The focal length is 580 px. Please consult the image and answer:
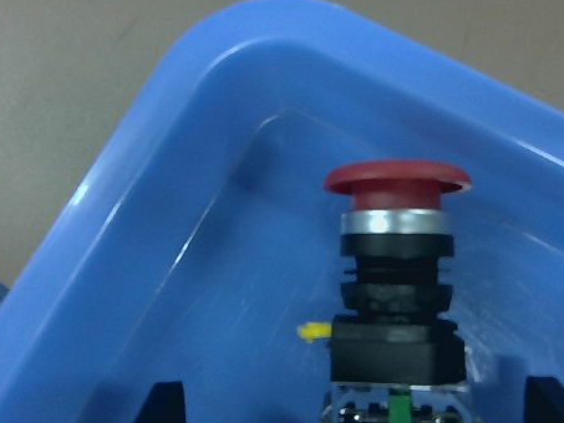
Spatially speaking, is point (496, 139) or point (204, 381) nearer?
point (496, 139)

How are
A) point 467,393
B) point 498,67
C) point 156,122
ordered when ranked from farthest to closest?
point 498,67 > point 156,122 > point 467,393

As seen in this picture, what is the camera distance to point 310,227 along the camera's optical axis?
0.563 feet

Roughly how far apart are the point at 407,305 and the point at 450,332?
1.2 cm

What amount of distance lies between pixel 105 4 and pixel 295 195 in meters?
0.097

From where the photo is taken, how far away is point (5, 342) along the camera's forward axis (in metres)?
0.150

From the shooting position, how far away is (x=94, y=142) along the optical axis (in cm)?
19.0

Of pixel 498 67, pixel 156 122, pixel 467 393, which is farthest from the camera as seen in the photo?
pixel 498 67

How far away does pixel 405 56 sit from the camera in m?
0.151

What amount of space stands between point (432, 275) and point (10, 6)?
6.71 inches

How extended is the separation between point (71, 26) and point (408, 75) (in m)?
0.120

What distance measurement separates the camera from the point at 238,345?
168mm

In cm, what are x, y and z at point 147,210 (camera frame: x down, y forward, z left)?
(0.0, 15.9, 3.7)

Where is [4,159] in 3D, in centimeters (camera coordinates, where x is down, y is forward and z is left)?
(-1.7, 19.3, 9.1)

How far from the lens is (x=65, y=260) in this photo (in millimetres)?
152

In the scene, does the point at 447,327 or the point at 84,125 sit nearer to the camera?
the point at 447,327

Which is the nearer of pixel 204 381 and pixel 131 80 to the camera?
pixel 204 381

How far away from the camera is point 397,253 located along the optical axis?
13.7 centimetres

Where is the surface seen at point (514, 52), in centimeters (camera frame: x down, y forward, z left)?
(-5.1, 18.0, -7.4)

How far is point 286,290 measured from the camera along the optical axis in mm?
169

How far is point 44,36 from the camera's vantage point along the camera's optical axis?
20.0 cm

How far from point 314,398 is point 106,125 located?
10.8 cm

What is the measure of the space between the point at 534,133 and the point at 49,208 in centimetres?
14.7
